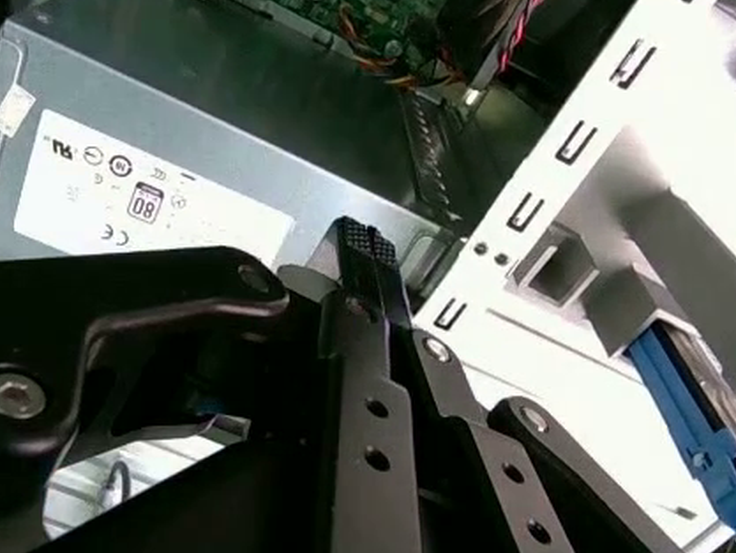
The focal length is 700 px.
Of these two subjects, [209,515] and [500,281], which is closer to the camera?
[209,515]

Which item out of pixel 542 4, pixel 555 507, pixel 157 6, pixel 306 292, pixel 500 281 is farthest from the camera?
pixel 157 6

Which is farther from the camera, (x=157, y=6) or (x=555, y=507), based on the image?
(x=157, y=6)

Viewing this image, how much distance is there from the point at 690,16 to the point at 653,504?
422 mm

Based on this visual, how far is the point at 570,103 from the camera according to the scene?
18.0 centimetres

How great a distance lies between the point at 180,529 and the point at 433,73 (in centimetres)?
27.3

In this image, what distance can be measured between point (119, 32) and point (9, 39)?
3.7 cm

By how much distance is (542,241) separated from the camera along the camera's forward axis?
0.358 m

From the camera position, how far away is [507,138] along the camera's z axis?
0.250 m

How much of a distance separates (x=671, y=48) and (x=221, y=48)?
0.146 meters

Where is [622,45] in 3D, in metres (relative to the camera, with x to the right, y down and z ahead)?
(0.060, -0.055, 0.173)

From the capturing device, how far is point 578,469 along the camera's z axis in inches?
4.35

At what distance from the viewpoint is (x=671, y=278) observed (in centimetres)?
34.3

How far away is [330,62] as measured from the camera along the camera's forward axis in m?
0.304

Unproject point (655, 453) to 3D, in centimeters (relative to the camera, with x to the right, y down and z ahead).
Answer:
(19.4, 12.0, 48.1)

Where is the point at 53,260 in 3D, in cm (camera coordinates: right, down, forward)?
(-4.3, -0.2, 9.2)

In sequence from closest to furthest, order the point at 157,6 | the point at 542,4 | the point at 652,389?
1. the point at 542,4
2. the point at 157,6
3. the point at 652,389

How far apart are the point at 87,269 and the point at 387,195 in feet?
0.419

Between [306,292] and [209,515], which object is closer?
[209,515]

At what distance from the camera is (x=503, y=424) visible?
0.388 feet

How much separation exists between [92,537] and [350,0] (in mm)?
287

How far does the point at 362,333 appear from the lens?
0.387ft

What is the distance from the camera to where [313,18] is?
1.032 ft
